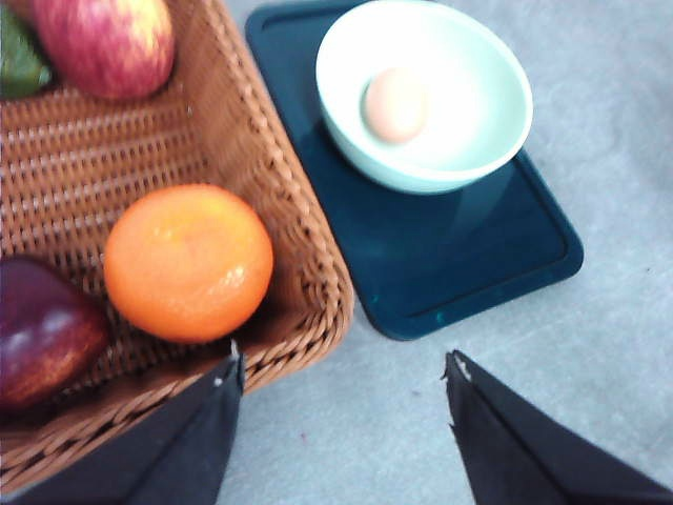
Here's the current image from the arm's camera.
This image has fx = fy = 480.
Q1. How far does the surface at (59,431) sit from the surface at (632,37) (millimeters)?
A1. 543mm.

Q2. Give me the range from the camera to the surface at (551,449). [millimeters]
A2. 81mm.

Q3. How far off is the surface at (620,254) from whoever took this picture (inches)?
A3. 13.9in.

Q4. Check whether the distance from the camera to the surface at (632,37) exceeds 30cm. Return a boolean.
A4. True

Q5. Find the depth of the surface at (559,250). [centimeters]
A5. 33.8cm.

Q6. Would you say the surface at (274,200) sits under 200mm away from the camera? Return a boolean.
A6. False

